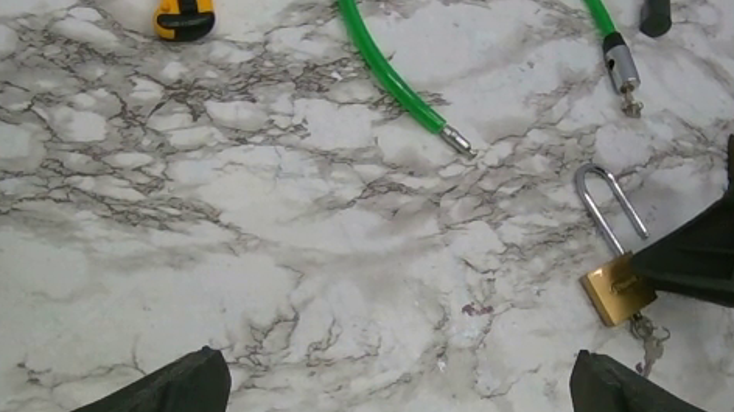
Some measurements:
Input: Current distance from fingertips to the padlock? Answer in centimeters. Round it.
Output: approx 36cm
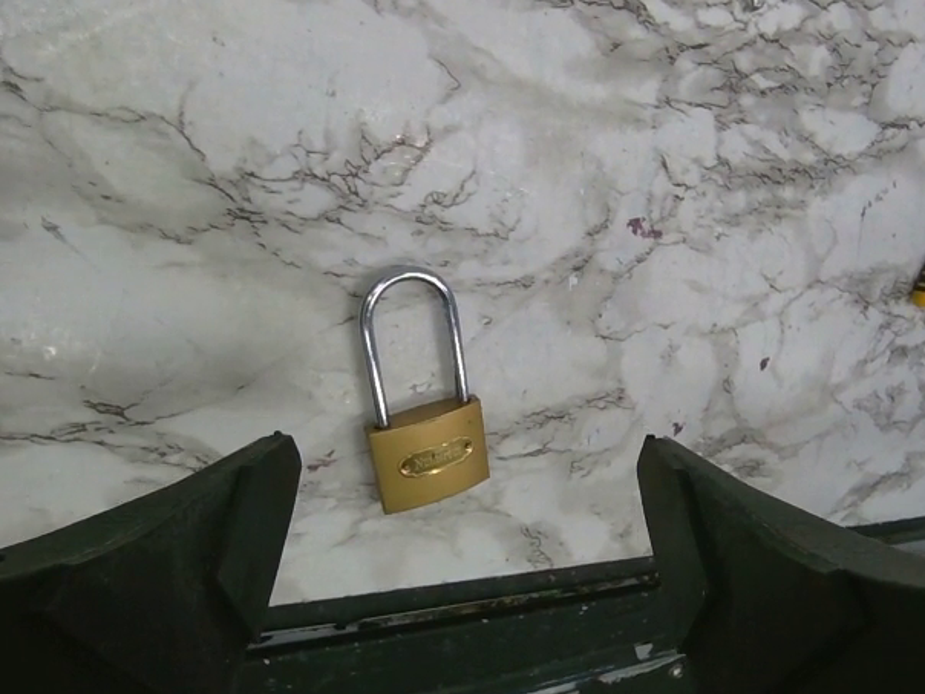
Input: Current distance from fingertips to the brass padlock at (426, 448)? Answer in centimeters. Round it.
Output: approx 14cm
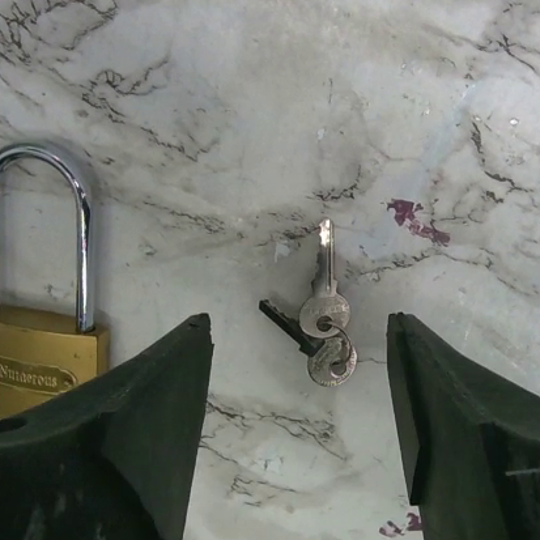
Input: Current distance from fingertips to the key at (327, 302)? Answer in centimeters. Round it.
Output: approx 5cm
